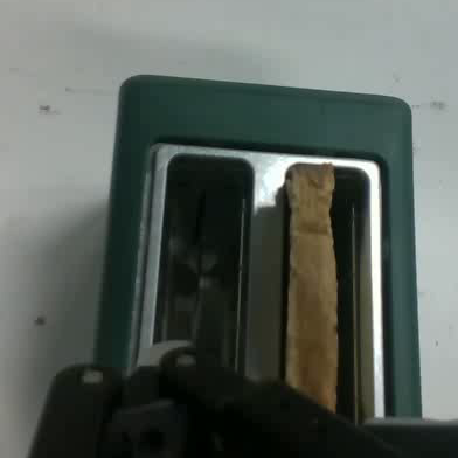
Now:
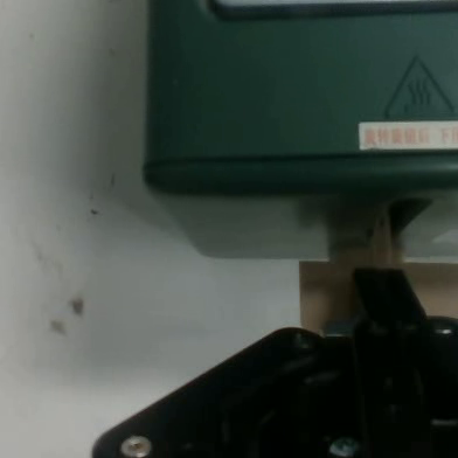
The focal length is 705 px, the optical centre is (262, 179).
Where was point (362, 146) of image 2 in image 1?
out of view
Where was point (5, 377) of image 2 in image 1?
out of view
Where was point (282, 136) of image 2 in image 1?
out of view
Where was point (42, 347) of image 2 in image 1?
out of view
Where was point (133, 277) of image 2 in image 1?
out of view
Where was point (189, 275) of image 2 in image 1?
out of view
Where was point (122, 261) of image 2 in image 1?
out of view
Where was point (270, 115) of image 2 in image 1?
out of view
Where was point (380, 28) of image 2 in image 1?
out of view
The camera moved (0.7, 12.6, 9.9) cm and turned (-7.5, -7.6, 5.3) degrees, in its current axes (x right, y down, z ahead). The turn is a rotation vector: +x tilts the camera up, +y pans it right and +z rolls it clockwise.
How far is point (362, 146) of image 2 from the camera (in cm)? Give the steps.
In image 1: out of view, so can't triangulate
Estimated depth ~ 15.5 cm
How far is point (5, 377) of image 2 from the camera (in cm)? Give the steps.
In image 1: out of view, so can't triangulate
Estimated depth ~ 30.5 cm
